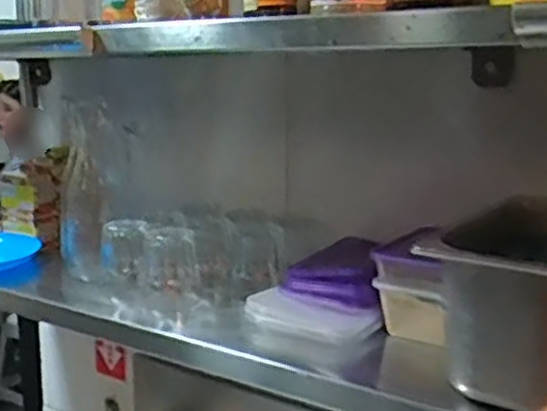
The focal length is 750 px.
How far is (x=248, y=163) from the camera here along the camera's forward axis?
3.898 feet

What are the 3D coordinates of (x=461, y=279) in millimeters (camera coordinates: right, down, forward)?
(168, 66, 685)

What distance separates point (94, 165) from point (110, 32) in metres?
0.317

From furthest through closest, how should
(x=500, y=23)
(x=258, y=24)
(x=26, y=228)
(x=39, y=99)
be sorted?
(x=39, y=99)
(x=26, y=228)
(x=258, y=24)
(x=500, y=23)

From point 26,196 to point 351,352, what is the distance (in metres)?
0.661

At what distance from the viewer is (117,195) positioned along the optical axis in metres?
1.168

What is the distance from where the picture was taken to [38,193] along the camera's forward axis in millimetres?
1287

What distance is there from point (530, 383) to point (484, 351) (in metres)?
0.046

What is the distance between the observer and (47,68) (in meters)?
1.389

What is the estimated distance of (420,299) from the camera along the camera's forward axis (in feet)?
2.792

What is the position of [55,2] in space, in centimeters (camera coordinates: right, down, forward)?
(-37.8, -35.2, 126.2)

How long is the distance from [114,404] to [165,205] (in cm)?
44.5

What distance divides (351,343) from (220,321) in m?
0.205

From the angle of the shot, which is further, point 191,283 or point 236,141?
point 236,141

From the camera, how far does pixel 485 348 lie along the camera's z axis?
0.698 meters

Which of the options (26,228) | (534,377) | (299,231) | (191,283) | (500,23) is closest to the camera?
(500,23)

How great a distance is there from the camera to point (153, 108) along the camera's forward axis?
1.242m

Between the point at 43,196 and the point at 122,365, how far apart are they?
0.341 m

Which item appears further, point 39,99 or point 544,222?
point 39,99

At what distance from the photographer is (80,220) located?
3.759ft

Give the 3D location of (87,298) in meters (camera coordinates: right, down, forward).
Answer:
(-0.275, 0.138, 1.094)

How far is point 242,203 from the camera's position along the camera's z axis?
4.082ft

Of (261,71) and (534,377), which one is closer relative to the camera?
(534,377)
